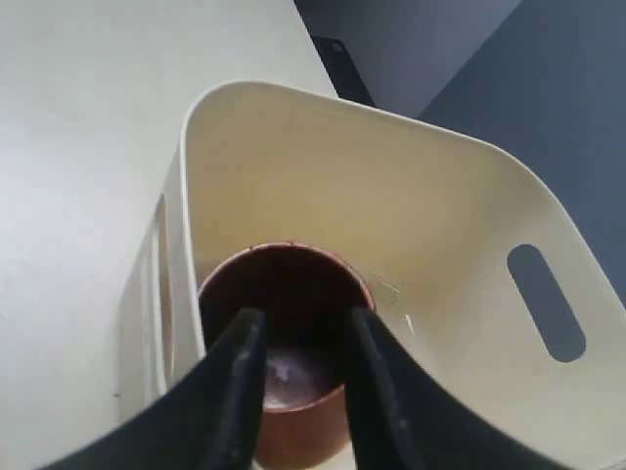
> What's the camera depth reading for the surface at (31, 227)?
roughly 27.2 cm
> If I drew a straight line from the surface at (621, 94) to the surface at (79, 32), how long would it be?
roughly 56.0 cm
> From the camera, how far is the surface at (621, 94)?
roughly 55.3 cm
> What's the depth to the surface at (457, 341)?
roughly 34.7 cm
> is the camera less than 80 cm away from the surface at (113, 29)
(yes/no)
yes
